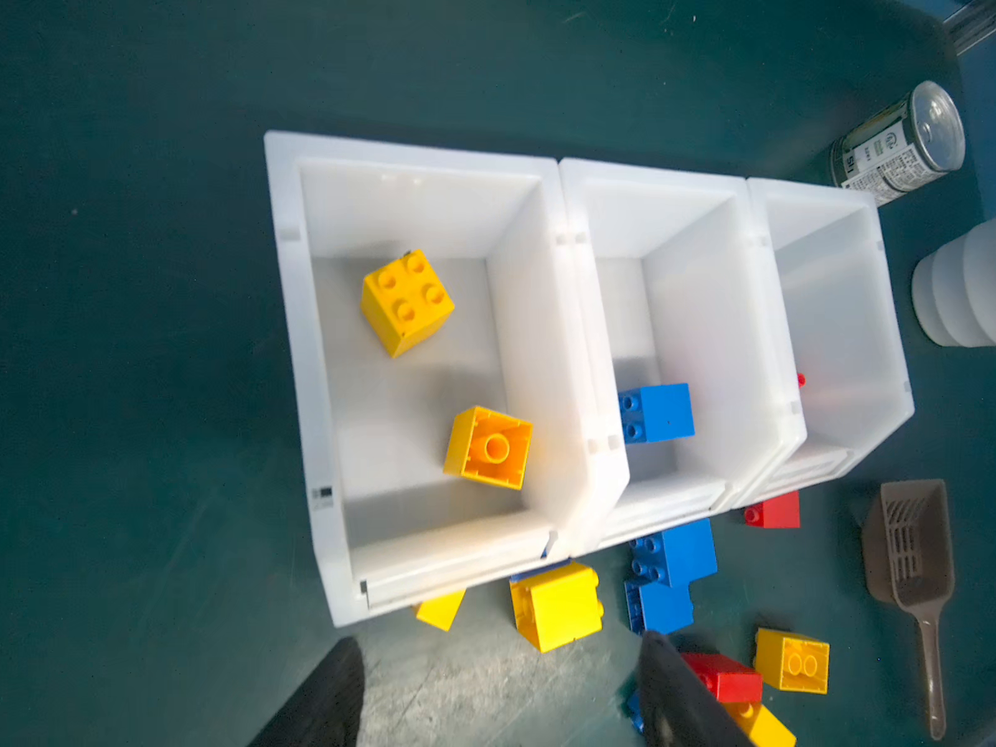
Which way along the image's horizontal axis does the blue brick at (657, 408) need to go to meet the yellow lego at (491, 439)? Reply with left or right.
Options: left | right
left

Is the yellow brick at (790, 657) to the left or right of the gripper in the image?
Options: right | left
right

Which way in the image, up or down, should the robot move the yellow brick at (790, 657) to put it at the yellow lego at (491, 439)?
Options: up | down
up

Would moving the gripper ahead by 7 centimetres carry its fingertips past the yellow brick at (790, 657)?
Options: No | Yes
No

Judging by the image, which way, down or up, should the yellow brick at (790, 657) go to reach the blue brick at (657, 408)?
Options: up | down
up

